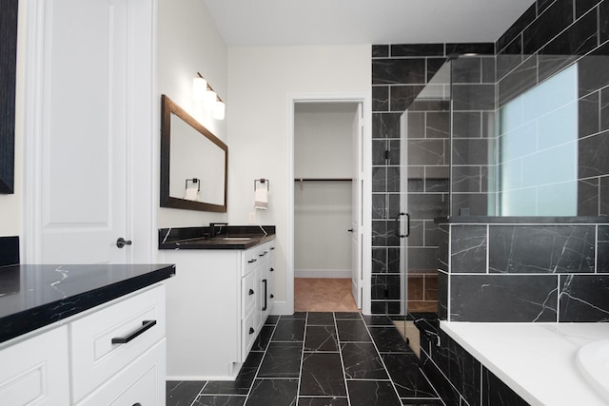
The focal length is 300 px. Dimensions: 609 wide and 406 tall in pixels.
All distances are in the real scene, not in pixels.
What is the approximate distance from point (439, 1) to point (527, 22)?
2.67 feet

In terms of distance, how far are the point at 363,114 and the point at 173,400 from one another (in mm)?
2818

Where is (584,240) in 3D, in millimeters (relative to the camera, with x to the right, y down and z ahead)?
(1276, 169, 1349)

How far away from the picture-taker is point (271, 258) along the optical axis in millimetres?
2900

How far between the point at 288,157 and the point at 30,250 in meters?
2.29

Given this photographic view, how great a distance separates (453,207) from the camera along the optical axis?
1.56 metres

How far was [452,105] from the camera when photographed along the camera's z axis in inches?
65.9

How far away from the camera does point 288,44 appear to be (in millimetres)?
3094

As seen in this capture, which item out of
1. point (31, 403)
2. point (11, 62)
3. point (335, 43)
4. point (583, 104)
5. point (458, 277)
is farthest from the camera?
point (335, 43)

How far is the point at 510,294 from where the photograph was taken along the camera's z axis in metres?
1.37

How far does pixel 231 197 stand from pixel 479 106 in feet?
7.55

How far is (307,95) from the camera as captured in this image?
10.2 feet

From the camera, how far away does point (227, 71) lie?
3.13 metres

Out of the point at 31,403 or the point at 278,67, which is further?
the point at 278,67

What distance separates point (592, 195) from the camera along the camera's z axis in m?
1.61

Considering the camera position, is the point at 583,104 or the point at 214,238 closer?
the point at 583,104

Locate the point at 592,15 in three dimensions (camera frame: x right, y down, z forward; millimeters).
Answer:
(1844, -1201, 1897)

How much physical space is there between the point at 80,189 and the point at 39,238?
318mm

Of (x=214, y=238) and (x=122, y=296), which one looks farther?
(x=214, y=238)

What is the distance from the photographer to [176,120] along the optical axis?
1.97m

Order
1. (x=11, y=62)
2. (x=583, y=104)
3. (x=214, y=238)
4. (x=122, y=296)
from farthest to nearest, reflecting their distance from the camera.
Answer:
(x=214, y=238) → (x=583, y=104) → (x=11, y=62) → (x=122, y=296)

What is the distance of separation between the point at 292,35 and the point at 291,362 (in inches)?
115

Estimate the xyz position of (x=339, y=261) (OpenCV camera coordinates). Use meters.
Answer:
(0.57, 0.95, 4.84)
